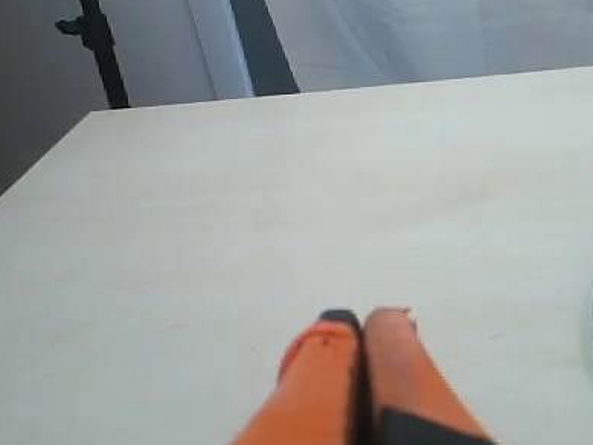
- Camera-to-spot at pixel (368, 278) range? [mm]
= 456
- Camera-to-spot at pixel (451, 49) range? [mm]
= 821
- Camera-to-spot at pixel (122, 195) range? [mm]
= 611
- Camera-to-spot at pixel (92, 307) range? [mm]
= 492
